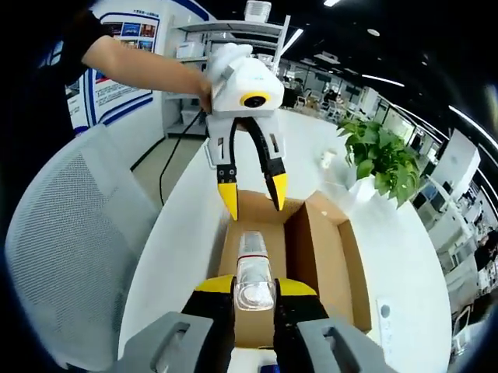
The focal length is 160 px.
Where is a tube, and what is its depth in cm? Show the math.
Pixel: (253, 268)
Opposite edges: (236, 271), (270, 271)
Span in pixels = 270 - 236 = 34 px
True span: about 2.5 cm
Distance from the camera = focal length * true span / span in pixels = 160 * 2.5 / 34 = 11.8 cm
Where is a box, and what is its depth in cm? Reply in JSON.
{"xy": [319, 249], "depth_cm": 28.1}
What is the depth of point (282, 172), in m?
0.211
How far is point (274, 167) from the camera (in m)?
0.208
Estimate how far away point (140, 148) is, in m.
1.601
